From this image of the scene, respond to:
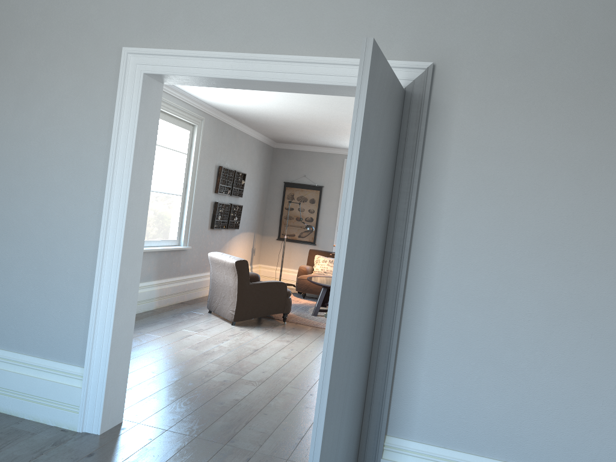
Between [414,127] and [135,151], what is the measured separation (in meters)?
1.55

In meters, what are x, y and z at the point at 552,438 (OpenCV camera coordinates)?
(1.13, 0.98, 2.47)

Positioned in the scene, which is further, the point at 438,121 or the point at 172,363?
the point at 172,363

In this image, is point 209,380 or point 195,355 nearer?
point 209,380

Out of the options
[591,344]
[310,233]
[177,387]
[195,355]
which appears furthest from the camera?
[310,233]

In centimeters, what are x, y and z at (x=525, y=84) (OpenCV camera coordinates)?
(103, -67, 252)

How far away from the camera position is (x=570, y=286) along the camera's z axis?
2455 mm

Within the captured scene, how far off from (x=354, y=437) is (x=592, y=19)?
224 centimetres

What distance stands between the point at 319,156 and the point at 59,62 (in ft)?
23.7

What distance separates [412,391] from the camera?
2623 mm

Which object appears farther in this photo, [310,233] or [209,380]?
[310,233]

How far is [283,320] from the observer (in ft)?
22.9

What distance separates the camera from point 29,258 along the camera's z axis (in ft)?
10.5

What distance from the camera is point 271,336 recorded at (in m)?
5.99

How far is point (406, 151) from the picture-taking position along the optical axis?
2.63m

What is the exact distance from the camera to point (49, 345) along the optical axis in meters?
3.14

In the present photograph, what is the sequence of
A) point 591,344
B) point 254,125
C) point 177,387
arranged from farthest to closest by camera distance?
point 254,125 > point 177,387 > point 591,344

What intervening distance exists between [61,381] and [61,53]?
1923mm

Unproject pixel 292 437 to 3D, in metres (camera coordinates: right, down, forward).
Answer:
(-0.10, 1.31, 3.35)

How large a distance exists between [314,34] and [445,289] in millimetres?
1458

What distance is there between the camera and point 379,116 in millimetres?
2202

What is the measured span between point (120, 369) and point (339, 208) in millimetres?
7185

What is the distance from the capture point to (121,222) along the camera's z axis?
3.02 metres
